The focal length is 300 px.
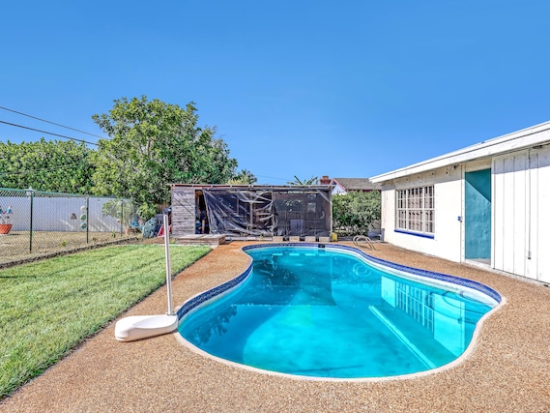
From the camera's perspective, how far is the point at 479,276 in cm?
613

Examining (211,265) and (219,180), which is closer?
(211,265)

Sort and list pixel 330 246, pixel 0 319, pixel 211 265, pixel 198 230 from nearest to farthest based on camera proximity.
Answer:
pixel 0 319 < pixel 211 265 < pixel 330 246 < pixel 198 230

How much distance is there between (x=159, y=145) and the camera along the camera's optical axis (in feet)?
50.7

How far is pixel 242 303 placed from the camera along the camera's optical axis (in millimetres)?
5909

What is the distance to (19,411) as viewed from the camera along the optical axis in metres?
2.17

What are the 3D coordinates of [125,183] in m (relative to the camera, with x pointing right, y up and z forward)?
(-7.25, 1.12, 14.79)

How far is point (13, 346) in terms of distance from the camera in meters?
3.09

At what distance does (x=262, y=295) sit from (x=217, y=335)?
2.17 meters

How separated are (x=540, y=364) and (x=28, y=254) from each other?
1046cm

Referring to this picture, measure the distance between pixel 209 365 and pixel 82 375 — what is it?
1060 mm

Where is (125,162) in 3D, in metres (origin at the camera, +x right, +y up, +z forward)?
(-7.45, 2.16, 15.19)

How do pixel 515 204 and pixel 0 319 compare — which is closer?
pixel 0 319

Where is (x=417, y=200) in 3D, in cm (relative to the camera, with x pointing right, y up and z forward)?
(472, 19, 1004)

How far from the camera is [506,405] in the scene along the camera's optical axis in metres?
2.16

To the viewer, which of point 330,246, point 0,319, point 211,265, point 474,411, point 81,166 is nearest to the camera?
point 474,411

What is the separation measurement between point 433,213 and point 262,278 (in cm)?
541

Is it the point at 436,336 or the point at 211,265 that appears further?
the point at 211,265

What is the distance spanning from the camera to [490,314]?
4.01 metres

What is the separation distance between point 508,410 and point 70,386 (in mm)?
3308

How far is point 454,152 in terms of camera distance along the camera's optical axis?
7463 millimetres

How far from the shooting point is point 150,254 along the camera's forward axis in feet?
28.9

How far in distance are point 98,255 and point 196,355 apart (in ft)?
22.8
